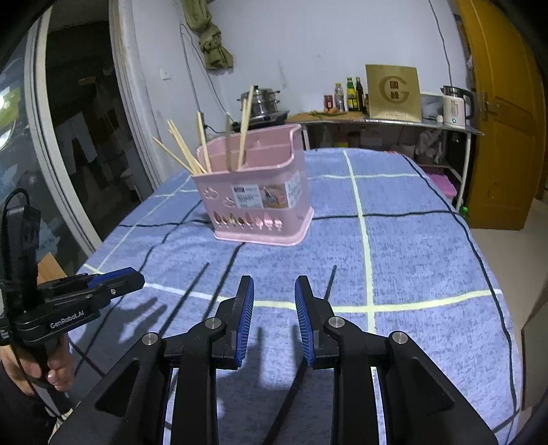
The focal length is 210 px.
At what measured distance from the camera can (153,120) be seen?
0.993 m

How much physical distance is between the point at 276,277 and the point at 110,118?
3353 millimetres

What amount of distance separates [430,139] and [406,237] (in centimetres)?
130.7

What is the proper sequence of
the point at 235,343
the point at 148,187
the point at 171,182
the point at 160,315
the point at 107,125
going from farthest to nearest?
the point at 107,125, the point at 148,187, the point at 171,182, the point at 160,315, the point at 235,343

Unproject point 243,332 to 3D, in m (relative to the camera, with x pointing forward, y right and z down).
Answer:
(0.078, -0.012, 0.042)

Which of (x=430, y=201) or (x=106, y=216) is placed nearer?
(x=430, y=201)

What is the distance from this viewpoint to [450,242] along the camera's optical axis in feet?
0.654

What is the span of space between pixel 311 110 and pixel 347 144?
0.386 meters

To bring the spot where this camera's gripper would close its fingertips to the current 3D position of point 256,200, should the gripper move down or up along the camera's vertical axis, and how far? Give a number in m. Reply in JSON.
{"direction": "up", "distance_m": 0.073}

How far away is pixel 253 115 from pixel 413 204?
1.240 m

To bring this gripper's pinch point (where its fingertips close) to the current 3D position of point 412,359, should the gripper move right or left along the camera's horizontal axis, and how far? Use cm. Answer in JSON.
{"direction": "right", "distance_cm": 4.7}

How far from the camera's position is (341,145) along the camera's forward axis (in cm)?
134.1

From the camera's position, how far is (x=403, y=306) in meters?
0.165

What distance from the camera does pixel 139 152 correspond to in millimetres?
1147

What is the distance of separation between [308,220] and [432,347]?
9.22 inches

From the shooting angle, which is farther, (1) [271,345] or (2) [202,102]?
(2) [202,102]

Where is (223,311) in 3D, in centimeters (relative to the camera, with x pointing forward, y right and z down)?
(8.7, -2.2, 3.6)

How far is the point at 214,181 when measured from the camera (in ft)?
0.857

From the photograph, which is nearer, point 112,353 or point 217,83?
point 112,353

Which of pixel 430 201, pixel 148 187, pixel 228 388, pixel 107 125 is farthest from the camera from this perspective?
pixel 107 125

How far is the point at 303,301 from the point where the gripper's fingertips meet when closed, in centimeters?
3.7

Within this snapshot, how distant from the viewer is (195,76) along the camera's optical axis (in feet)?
3.809

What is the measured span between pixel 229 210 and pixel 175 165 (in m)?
1.138

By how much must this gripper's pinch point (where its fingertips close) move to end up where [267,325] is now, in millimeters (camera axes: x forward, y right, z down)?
(59, -6, 55)

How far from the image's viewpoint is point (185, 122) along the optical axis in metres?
1.191

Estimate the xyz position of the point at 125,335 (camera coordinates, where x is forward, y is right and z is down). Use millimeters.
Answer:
(195, -187, 135)

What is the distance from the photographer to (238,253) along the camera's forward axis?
0.282 metres
